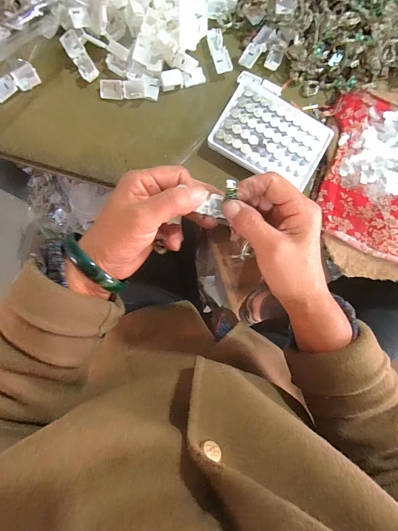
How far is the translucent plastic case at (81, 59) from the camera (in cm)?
33.7
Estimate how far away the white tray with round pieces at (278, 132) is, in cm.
34.8
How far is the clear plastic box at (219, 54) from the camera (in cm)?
35.7
